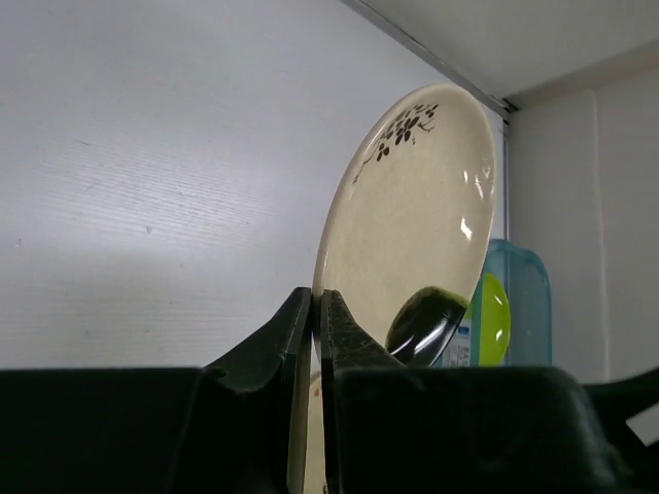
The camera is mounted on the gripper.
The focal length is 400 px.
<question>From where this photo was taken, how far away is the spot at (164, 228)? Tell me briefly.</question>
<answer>I'd estimate 34.5 centimetres.</answer>
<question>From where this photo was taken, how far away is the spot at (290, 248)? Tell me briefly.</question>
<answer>I'd estimate 43.2 centimetres.</answer>
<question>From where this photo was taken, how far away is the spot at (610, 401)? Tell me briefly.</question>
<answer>I'd estimate 29.0 centimetres.</answer>
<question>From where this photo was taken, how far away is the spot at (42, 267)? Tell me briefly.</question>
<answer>I'd estimate 28.6 centimetres.</answer>
